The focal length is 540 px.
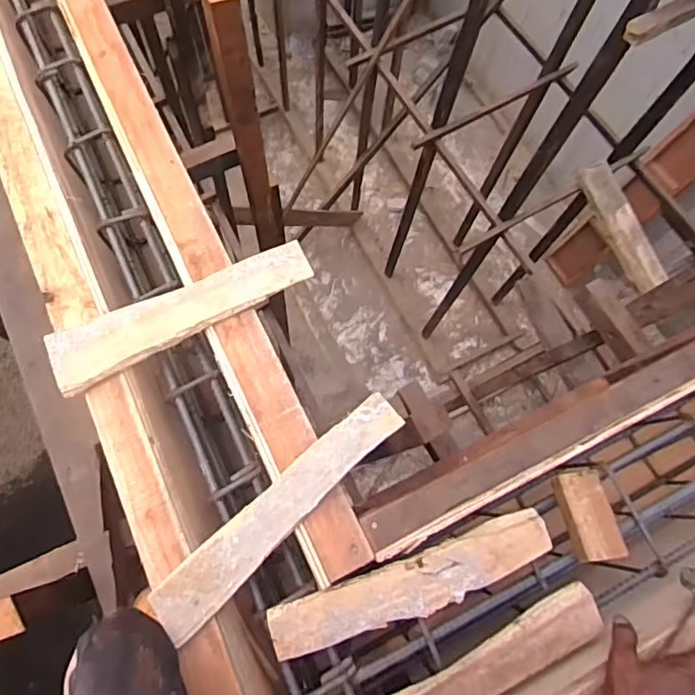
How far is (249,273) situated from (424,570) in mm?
420

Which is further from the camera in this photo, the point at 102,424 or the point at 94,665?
the point at 102,424

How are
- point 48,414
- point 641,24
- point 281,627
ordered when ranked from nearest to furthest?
1. point 281,627
2. point 48,414
3. point 641,24

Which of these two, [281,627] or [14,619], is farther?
[14,619]

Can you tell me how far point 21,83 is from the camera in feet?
2.652

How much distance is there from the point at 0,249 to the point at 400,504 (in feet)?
3.110

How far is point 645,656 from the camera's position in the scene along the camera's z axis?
0.622 metres

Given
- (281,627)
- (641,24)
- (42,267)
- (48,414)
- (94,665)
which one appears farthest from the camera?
(641,24)

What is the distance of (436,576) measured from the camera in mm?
650

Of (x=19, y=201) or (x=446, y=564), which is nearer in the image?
(x=446, y=564)

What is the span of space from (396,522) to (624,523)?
315 millimetres

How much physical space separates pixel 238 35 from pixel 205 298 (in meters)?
0.503

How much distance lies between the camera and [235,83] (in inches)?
38.39

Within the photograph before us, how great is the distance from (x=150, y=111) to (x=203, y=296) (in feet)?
1.045

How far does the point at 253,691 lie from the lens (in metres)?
0.593

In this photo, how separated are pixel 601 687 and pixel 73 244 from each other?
819 millimetres

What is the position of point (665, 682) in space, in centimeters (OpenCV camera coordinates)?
(31.0, 32.6, 56.9)

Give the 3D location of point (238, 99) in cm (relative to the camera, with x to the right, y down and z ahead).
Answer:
(-21.1, -48.0, 100.6)

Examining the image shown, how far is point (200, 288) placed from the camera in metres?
0.694

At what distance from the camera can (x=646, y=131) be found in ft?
7.723

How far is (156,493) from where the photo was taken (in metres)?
0.636

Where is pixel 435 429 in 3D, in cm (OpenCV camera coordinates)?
(13.2, 12.3, 84.3)

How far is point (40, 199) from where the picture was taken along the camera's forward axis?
72.8 centimetres
